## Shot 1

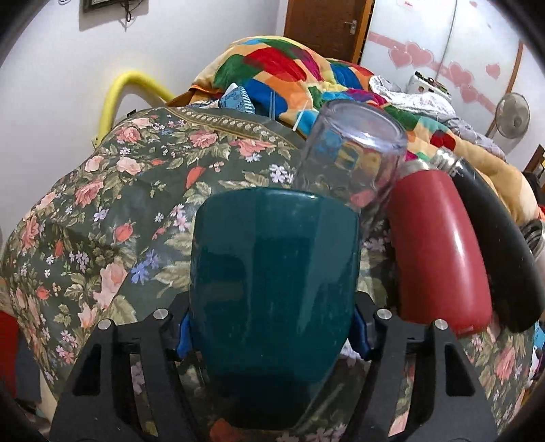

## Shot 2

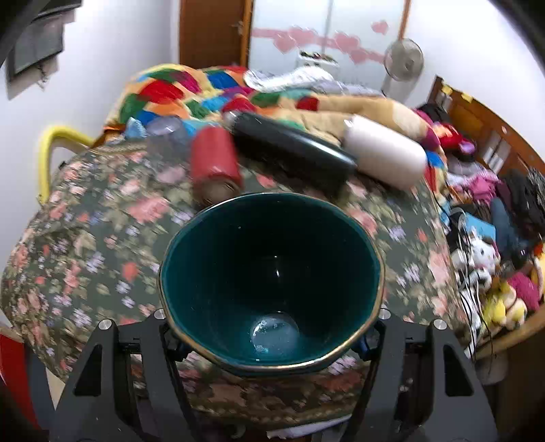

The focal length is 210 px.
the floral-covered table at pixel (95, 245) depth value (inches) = 7.7
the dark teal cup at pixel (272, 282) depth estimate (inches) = 5.1
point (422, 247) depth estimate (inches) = 9.3
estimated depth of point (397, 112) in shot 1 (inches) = 19.8
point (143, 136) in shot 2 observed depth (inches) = 18.4
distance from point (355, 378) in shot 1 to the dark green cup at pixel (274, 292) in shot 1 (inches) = 3.4
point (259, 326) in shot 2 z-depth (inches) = 5.1
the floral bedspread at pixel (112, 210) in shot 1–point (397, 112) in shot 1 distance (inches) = 28.3
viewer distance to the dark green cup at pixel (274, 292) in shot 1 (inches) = 2.5
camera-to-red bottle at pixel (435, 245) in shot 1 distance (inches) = 3.3
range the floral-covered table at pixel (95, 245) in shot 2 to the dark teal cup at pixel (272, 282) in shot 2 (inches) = 9.3
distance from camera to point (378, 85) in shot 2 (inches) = 66.2
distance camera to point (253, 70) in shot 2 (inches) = 34.1
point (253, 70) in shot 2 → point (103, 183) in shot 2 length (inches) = 36.8
